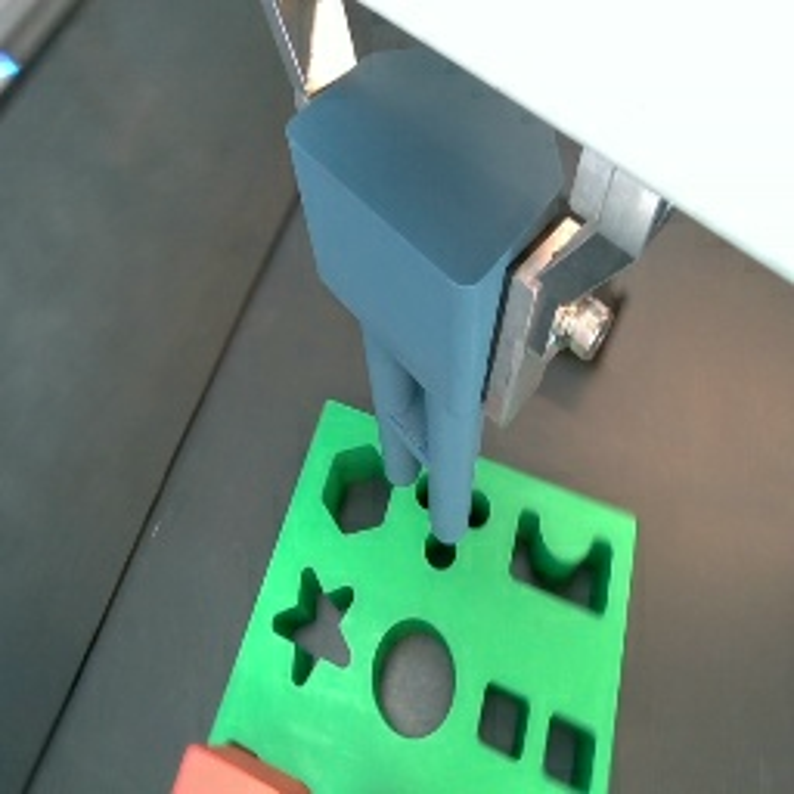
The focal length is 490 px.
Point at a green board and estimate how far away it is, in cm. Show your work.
Pixel: (531, 606)
Edges: (268, 577), (614, 697)
Size in pixels = √((614 - 268)² + (697 - 577)²) = 366 px
Physical size ≈ 22.6 cm
Distance = focal length · physical size / size in pixels = 490 · 22.6 / 366 = 30.3 cm
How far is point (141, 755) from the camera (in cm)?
34.7
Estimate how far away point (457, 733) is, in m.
0.289
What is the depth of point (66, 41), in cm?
38.7
